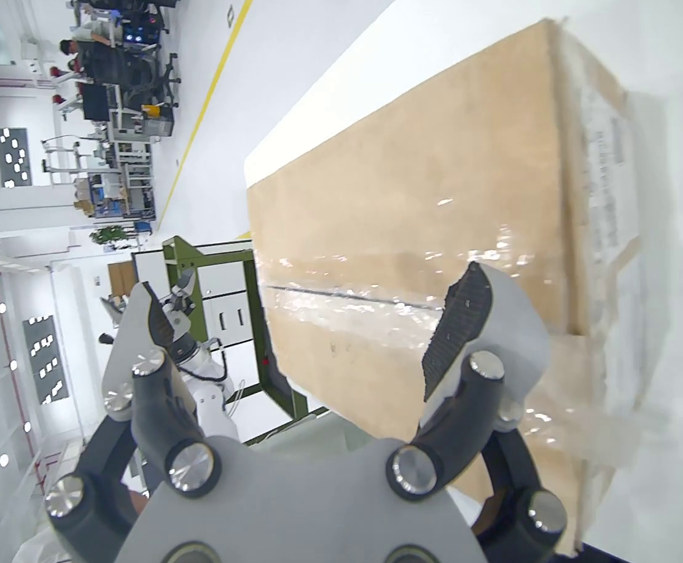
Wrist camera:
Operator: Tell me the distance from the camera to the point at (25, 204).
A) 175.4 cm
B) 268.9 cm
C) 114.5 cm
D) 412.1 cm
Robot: D
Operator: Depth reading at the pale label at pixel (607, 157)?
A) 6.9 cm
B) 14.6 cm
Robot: B
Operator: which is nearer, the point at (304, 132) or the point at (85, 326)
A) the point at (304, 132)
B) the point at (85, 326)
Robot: A
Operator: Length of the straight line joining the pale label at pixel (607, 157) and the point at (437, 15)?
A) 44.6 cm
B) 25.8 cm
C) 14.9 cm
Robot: B
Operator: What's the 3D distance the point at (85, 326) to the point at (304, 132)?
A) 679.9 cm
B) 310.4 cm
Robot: A
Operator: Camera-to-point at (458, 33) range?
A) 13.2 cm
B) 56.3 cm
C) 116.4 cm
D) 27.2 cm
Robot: D
